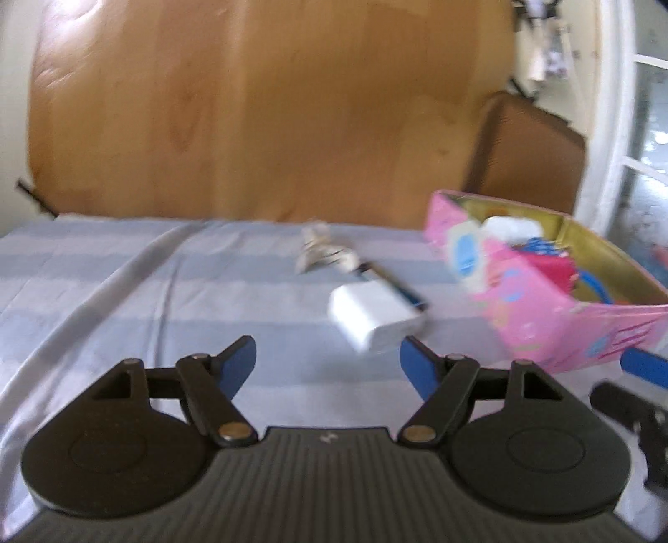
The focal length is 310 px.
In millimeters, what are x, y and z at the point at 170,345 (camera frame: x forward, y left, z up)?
(195, 109, -55)

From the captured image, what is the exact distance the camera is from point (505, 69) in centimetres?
37.5

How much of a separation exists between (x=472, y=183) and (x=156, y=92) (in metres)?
0.499

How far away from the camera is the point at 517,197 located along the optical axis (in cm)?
49.4

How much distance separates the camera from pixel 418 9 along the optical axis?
308mm

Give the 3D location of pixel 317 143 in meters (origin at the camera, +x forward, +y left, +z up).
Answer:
(0.399, 0.011, 0.168)

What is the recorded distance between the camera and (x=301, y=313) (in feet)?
0.822

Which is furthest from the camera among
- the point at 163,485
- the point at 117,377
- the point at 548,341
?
the point at 548,341

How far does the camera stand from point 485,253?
28.1 cm

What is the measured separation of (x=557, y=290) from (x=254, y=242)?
31.9 cm

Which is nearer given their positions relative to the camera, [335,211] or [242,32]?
[242,32]

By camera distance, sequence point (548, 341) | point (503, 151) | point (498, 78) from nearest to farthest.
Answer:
1. point (548, 341)
2. point (498, 78)
3. point (503, 151)

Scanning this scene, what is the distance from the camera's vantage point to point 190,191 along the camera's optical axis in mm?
392

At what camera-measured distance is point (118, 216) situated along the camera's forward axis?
0.384 m

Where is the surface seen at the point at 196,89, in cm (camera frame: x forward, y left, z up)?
(31.9, 16.1, 22.2)

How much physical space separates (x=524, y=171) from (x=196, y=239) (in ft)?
1.800

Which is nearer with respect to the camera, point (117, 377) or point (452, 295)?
point (117, 377)

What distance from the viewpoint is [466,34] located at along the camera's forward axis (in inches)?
13.18

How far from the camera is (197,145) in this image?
36.0 cm

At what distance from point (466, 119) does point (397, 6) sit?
0.682 feet

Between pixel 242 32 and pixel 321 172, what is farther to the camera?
pixel 321 172

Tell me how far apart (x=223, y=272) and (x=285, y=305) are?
3.08 inches

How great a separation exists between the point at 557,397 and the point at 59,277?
38.7 centimetres
